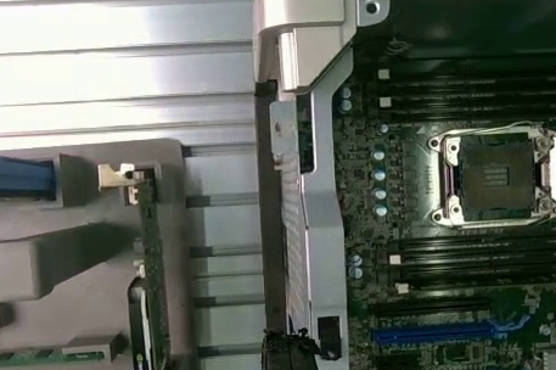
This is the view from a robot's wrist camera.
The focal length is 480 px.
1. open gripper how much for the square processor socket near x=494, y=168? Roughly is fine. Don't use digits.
Eight centimetres.
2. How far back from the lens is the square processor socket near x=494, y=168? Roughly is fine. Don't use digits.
Thirty-six centimetres.
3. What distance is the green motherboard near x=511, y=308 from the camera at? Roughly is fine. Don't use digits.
Thirty-seven centimetres.
